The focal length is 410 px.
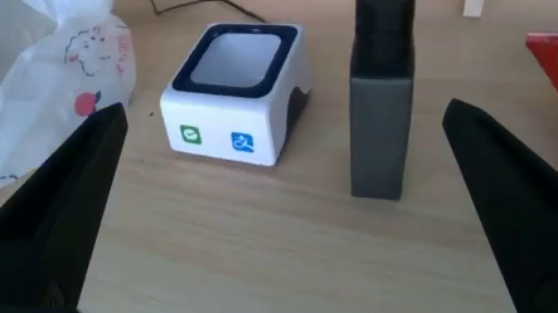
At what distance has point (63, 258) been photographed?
0.08 metres

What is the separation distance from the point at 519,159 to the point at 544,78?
12.52 inches

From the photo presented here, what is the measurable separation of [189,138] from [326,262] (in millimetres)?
145

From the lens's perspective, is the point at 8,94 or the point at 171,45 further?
the point at 171,45

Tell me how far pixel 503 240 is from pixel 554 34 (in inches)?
11.47

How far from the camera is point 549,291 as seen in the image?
0.267 ft

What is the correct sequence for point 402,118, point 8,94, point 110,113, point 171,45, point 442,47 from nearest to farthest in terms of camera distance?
1. point 110,113
2. point 402,118
3. point 8,94
4. point 442,47
5. point 171,45

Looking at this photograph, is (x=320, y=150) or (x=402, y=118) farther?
(x=320, y=150)

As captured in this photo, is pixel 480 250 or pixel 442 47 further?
pixel 442 47

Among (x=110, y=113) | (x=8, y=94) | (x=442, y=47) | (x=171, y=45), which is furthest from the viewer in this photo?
(x=171, y=45)

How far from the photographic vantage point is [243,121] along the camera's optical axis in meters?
0.30

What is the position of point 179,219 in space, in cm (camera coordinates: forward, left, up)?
(30.1, 7.4, -4.6)

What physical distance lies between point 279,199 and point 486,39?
0.893 ft

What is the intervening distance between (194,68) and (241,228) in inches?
5.41

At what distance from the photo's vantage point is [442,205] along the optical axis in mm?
281

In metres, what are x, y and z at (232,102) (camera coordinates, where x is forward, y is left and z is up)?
(0.297, 0.035, 0.039)

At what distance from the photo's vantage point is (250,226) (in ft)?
0.95

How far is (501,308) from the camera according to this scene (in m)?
0.23

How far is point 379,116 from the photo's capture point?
0.23m

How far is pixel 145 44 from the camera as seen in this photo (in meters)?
0.51

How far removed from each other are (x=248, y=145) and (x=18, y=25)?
1.253 feet

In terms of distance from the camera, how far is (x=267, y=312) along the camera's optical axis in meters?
0.25

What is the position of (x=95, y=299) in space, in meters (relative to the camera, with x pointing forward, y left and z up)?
(0.268, 0.121, -0.094)
